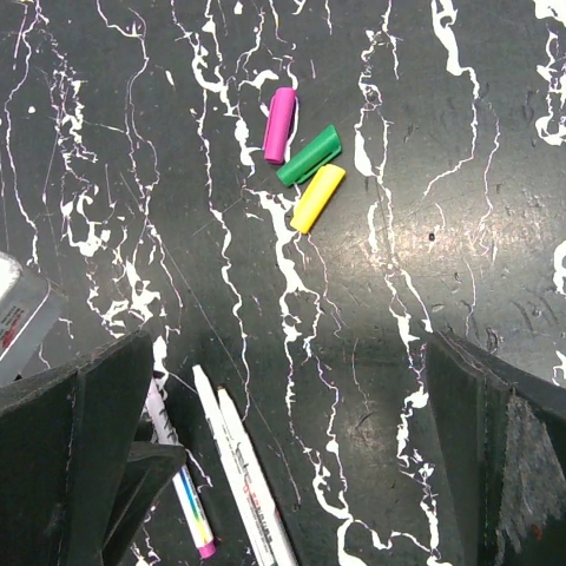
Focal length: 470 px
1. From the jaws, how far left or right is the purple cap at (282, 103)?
left 7 millimetres
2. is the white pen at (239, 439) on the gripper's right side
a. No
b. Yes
a
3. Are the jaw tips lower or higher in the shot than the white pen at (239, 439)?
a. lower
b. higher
b
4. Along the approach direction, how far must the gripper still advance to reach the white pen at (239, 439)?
22 millimetres
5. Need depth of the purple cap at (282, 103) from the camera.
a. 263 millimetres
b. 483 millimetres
a
